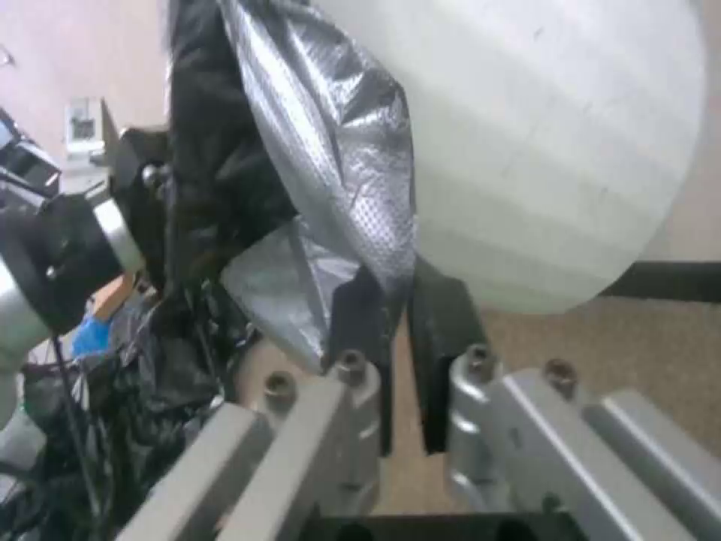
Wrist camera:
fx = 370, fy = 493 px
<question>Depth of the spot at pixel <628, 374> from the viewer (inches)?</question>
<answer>~20.2 in</answer>
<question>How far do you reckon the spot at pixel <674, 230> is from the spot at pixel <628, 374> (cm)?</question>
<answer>~16.0 cm</answer>
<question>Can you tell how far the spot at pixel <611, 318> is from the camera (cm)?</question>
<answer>~56.5 cm</answer>
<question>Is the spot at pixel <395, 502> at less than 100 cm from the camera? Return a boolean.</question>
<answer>true</answer>
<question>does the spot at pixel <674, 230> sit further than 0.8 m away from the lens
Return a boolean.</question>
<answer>false</answer>
